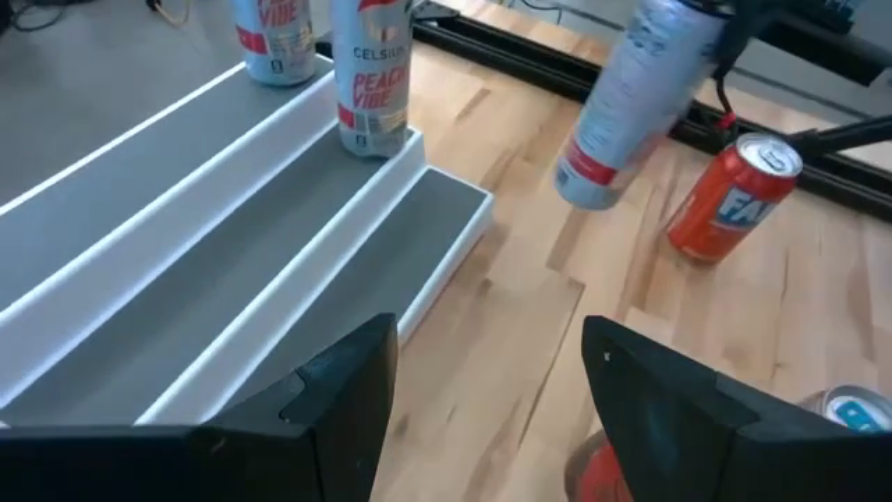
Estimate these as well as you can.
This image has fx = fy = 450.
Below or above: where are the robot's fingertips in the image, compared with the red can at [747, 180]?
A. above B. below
B
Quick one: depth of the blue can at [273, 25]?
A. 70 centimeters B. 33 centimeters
B
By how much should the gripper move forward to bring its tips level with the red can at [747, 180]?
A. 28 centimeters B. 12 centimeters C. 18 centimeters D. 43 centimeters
A
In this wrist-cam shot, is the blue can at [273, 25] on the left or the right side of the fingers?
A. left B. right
A
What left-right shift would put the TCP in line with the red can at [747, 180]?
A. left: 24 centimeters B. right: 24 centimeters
B
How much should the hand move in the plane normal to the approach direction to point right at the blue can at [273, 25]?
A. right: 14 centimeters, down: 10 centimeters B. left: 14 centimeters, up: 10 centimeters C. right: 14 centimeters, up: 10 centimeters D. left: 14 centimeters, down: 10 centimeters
B
